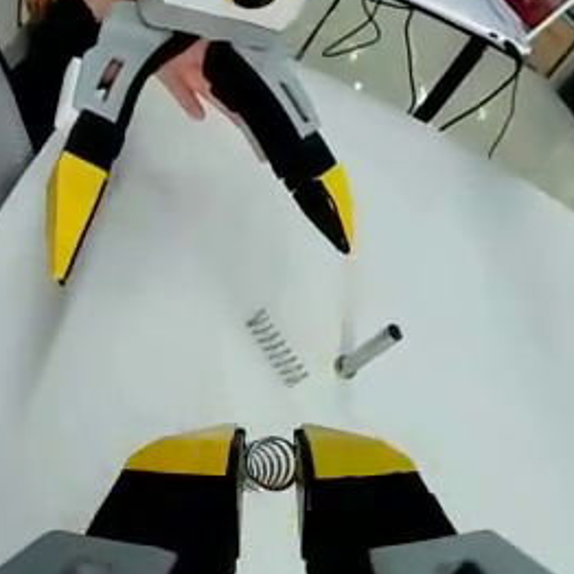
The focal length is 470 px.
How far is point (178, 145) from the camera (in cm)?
37.6
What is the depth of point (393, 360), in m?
0.327
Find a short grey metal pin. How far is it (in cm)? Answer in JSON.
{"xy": [388, 336], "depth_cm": 26.1}
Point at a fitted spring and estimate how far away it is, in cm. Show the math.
Position in the image: (261, 325)
Edge pixels: (253, 315), (299, 382)
Apparent size = √((299 - 253)² + (382 - 315)²) = 81 px
Actual size ≈ 5.3 cm
Distance from the camera = focal length × actual size / apparent size = 470 × 5.3 / 81 = 30.8 cm
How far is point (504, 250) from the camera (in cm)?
48.9
